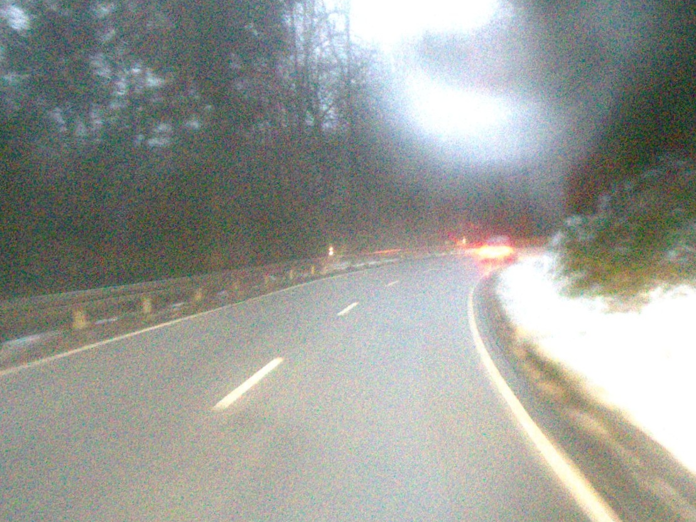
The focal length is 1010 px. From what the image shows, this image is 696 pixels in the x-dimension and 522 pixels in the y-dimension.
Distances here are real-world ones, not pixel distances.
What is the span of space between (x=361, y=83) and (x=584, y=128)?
72.9 ft

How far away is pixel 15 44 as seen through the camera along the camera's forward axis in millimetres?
25122

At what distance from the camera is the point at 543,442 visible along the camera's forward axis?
324 inches

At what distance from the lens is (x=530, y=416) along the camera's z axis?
9.51 m

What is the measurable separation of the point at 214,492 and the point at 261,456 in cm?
110

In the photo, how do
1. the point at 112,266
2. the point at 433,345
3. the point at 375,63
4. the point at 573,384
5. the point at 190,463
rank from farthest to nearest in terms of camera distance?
the point at 375,63 > the point at 112,266 > the point at 433,345 > the point at 573,384 > the point at 190,463

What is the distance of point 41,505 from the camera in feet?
20.4

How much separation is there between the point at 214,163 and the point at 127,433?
30138 millimetres

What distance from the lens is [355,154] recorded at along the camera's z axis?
2616 inches

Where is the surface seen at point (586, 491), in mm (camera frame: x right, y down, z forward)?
(1555, 1435, 6595)

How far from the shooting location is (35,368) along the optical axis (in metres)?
13.0

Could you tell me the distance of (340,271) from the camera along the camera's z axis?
44519 mm

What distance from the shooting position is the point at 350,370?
1283 centimetres

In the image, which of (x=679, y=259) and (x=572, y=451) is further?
(x=679, y=259)

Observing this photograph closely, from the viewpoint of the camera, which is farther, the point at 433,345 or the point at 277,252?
the point at 277,252

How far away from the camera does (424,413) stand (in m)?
9.55

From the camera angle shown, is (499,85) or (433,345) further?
(499,85)

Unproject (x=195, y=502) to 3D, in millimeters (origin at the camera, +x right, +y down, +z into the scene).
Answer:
(-965, 1451, 6489)

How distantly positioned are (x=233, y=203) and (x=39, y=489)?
3813 cm

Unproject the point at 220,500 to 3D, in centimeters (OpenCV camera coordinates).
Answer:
(-81, 145, 650)

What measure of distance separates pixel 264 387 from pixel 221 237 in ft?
89.0

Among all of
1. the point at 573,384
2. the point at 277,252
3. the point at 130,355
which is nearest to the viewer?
the point at 573,384

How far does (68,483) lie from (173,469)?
78 centimetres
